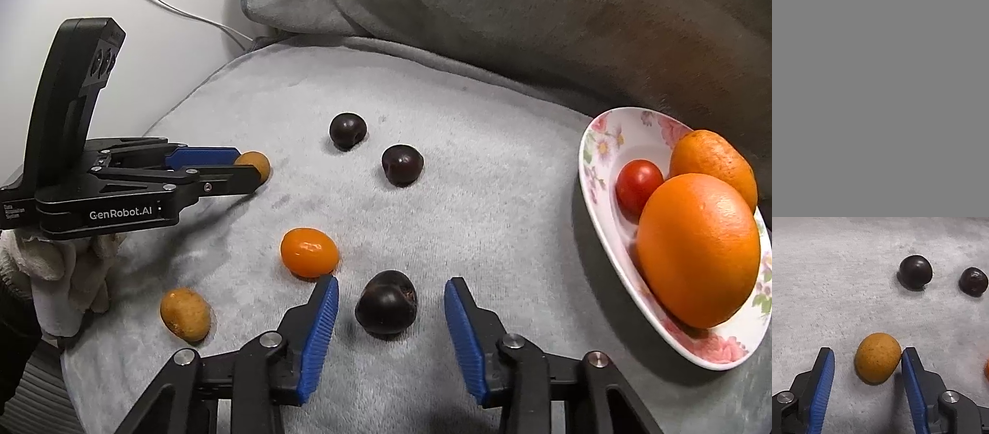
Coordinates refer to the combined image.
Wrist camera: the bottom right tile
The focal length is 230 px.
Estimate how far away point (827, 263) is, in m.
0.167
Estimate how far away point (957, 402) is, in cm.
7.2
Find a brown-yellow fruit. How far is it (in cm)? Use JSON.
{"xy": [877, 362], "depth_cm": 11.2}
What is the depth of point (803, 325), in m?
0.134
